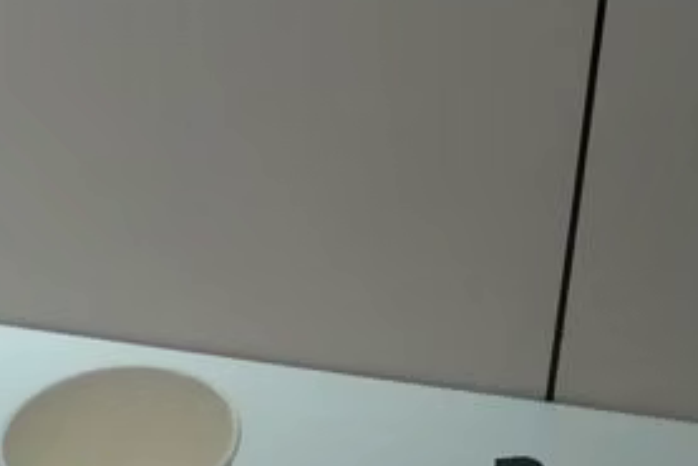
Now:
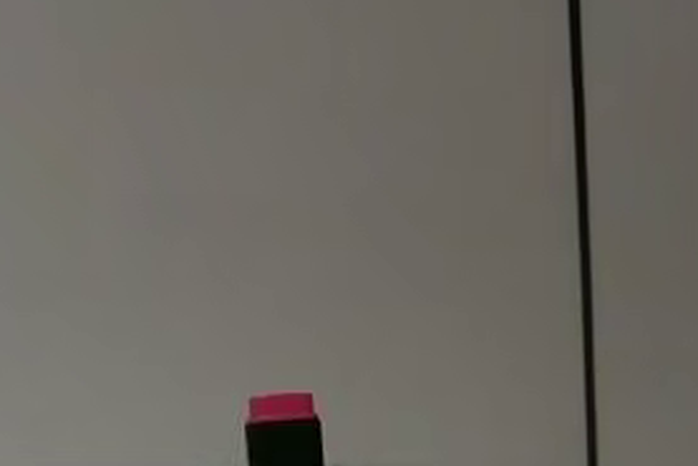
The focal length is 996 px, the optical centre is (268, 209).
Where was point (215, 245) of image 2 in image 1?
[302, 158]
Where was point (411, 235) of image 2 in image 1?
[452, 171]
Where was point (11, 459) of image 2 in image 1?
[87, 322]
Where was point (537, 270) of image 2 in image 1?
[539, 213]
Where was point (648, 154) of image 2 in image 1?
[633, 133]
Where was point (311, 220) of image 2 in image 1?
[379, 148]
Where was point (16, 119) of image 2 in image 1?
[176, 35]
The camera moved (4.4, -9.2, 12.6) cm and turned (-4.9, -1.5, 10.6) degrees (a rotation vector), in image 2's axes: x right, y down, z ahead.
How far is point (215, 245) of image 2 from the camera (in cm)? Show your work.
Match in image 1: (302, 158)
Lens distortion: small
Corrected for the turn = (302, 158) rotated by (4.9, 1.5, -10.6) degrees = (310, 65)
Parallax in y = 65 - 245 = -180 px
Pixels from centre = 65 - 209 = -144 px
Depth = (focal length * move down - pixels from centre * move ahead) / parallax = (996 * (-9.2) - (-144) * 12.6) / (-180) = (-9163.2 - (-1814.4)) / (-180) = -7348.8 / (-180) = 40.8 cm
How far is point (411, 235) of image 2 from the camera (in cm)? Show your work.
Match in image 1: (452, 171)
Lens distortion: small
Corrected for the turn = (452, 171) rotated by (4.9, 1.5, -10.6) degrees = (462, 49)
Parallax in y = 49 - 235 = -186 px
Pixels from centre = 49 - 209 = -160 px
Depth = (focal length * move down - pixels from centre * move ahead) / parallax = (996 * (-9.2) - (-160) * 12.6) / (-186) = (-9163.2 - (-2016)) / (-186) = -7147.2 / (-186) = 38.4 cm
